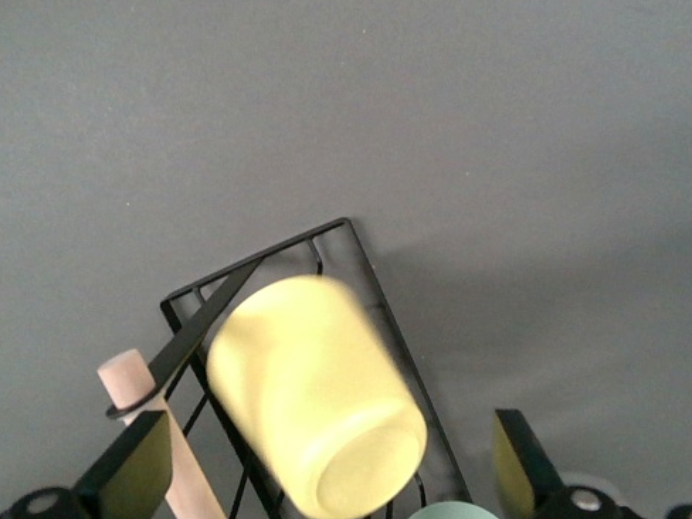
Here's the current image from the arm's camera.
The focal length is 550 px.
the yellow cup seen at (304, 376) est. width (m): 0.068
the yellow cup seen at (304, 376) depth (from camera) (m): 0.218
